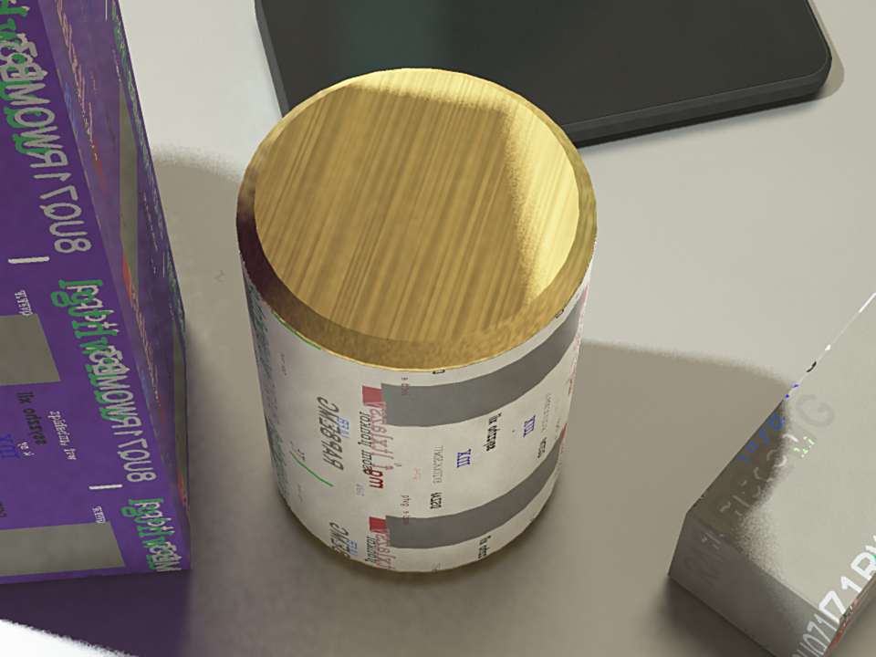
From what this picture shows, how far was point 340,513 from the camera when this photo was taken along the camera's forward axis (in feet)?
1.399

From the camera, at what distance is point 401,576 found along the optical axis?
1.476 feet

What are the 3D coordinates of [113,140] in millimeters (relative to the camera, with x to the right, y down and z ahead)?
(-62, -36, 350)

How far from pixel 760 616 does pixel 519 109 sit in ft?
0.443

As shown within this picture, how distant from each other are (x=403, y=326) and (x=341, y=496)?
0.238 feet

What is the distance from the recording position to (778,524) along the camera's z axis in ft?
1.367

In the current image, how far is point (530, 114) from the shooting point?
0.384 metres

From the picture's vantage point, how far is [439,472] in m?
0.398

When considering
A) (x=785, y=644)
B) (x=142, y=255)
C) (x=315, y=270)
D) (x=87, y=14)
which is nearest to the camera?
(x=87, y=14)

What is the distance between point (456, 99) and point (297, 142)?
3.5 cm

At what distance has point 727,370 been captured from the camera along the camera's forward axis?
480 mm

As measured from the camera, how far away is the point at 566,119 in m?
0.510

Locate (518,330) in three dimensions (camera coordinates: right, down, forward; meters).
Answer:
(0.016, 0.000, 0.361)

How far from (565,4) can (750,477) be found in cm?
17.1

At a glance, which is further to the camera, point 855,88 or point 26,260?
point 855,88

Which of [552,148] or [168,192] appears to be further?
[168,192]

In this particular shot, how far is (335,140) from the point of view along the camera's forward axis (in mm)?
380
